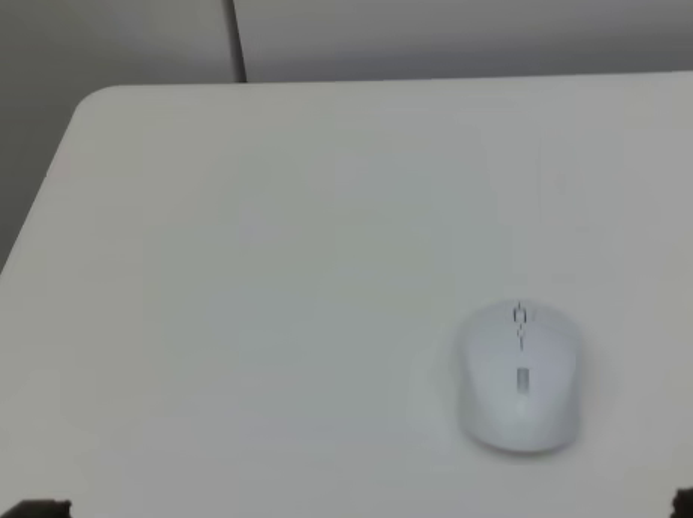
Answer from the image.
How far is it from the spot at <77, 59> over to the mouse seen at <519, 376> in centimeters? A rough figure will do. Answer in a sentence. Answer: As the crow flies, the spot at <77, 59> to the mouse seen at <519, 376> is 43 centimetres.
Distance, the spot at <266, 452> to the spot at <388, 62> in centimeters? A rough figure will do. Answer in a sentence. Answer: In the real scene, the spot at <266, 452> and the spot at <388, 62> are separated by 36 centimetres, point to point.
I want to know how far the mouse seen at <519, 376> is from the camera. [centimeters] A rough figure will do. Answer in a sentence. Answer: The distance from the camera to the mouse seen at <519, 376> is 45 centimetres.
Camera-to-spot at <77, 59> range in centimeters? A rough figure will do. Answer in a sentence. Answer: The range from the camera to the spot at <77, 59> is 70 centimetres.
